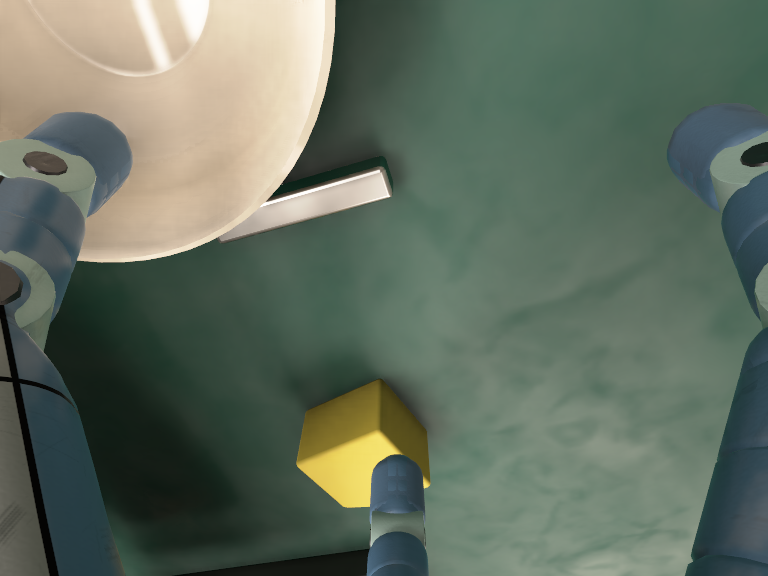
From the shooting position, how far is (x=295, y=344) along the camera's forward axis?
0.728 ft

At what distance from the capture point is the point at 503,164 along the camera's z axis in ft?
0.571

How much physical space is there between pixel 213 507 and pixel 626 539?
24.7cm

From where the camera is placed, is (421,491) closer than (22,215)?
No

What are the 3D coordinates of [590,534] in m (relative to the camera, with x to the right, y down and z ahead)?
(0.124, 0.148, 0.304)

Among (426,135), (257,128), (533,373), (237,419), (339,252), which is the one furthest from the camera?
(237,419)

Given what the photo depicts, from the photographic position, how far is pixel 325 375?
232mm

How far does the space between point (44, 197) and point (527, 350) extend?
0.187 metres

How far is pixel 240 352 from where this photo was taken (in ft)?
0.738

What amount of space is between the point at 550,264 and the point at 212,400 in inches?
6.53

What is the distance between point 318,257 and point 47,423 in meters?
0.142

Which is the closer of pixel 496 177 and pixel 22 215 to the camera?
pixel 22 215

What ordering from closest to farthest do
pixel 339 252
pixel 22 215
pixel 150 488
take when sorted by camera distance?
pixel 22 215 < pixel 339 252 < pixel 150 488

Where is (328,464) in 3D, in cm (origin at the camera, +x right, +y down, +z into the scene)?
(-2.4, 7.6, 21.8)

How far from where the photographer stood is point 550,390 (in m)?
0.236

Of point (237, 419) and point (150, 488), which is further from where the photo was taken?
point (150, 488)

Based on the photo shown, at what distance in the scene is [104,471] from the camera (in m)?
0.276

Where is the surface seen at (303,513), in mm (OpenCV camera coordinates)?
(-47, 132, 296)

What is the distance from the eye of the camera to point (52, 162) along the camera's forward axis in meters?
0.092

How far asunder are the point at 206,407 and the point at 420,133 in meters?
0.166

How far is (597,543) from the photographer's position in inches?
12.20

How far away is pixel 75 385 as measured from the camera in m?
0.238

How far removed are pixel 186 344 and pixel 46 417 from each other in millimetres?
172
